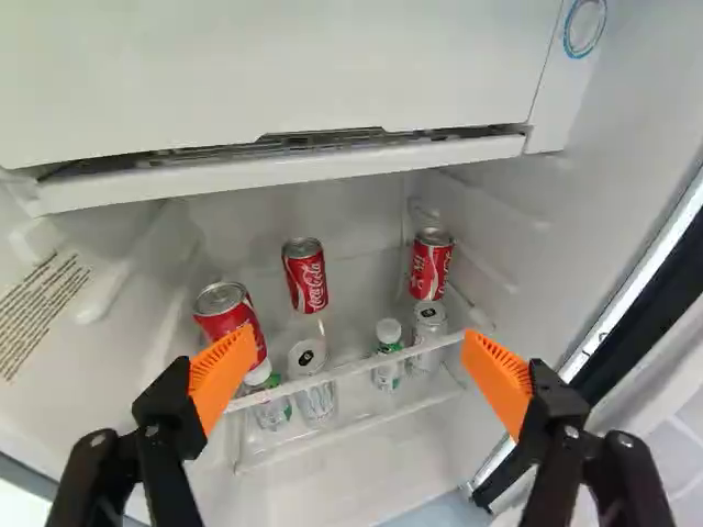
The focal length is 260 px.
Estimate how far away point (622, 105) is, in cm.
18.7
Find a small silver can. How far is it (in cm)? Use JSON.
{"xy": [431, 324], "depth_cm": 40.5}
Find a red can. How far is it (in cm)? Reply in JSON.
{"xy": [303, 258], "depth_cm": 34.2}
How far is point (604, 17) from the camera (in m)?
0.175
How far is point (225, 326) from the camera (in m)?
0.271
